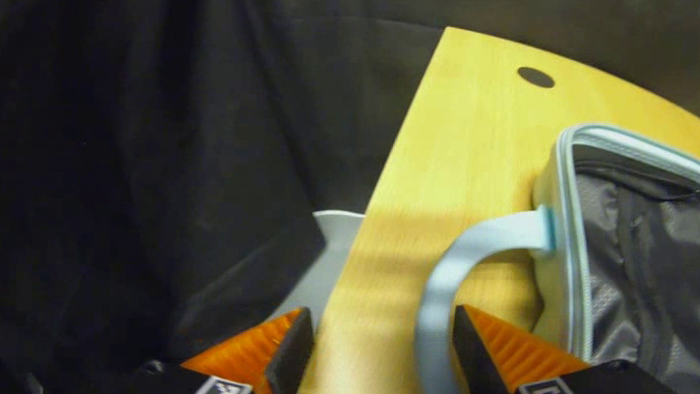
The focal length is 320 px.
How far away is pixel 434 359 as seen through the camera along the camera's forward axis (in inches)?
4.64

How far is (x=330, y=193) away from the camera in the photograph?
82.7 cm

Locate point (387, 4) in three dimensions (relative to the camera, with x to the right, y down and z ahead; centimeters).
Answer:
(5.5, -38.1, 44.0)

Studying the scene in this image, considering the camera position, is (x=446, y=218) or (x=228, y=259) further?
(x=228, y=259)

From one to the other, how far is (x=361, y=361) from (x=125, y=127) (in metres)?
0.422

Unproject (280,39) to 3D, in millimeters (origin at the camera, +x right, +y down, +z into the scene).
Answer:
(-138, -328, 496)

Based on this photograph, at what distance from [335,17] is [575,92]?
1.379 ft

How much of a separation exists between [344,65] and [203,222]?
42.7 cm

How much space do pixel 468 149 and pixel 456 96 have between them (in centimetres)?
9.4

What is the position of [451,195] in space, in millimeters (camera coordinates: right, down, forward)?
(75, -1, 219)

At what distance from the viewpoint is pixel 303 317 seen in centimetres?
13.3

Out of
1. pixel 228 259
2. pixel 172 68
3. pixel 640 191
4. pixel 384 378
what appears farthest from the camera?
pixel 228 259

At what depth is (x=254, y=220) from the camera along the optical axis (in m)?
0.637

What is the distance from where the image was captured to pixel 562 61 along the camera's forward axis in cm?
37.9

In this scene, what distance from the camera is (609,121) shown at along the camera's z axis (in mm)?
280

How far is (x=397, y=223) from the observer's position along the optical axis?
8.13 inches

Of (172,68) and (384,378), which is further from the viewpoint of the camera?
(172,68)

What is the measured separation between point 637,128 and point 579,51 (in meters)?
0.208

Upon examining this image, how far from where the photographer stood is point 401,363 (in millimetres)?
146

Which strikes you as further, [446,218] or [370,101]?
[370,101]

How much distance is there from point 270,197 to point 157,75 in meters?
0.379

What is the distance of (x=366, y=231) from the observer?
0.665ft

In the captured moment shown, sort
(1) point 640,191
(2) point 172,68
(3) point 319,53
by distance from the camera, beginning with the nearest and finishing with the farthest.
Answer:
(1) point 640,191 → (2) point 172,68 → (3) point 319,53
